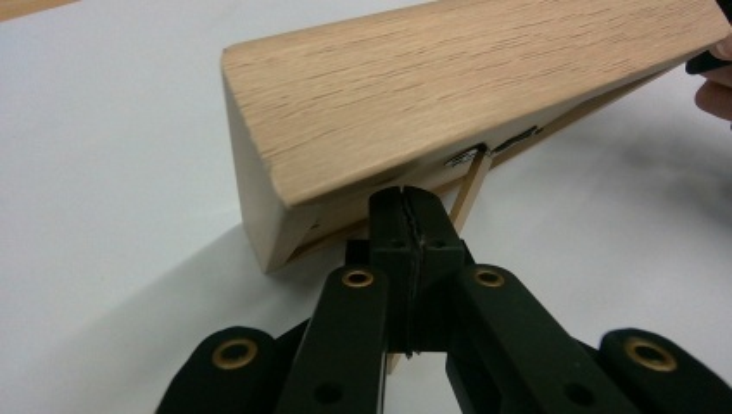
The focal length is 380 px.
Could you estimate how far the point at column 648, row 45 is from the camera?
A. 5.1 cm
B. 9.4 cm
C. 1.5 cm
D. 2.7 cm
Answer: B. 9.4 cm
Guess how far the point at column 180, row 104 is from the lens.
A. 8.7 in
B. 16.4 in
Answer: A. 8.7 in
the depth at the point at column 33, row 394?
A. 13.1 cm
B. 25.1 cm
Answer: A. 13.1 cm
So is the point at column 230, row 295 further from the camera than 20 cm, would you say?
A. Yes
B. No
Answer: B. No
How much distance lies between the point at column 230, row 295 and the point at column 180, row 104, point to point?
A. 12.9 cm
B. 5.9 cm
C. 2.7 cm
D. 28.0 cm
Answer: A. 12.9 cm
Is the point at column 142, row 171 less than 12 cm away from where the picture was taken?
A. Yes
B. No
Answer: B. No
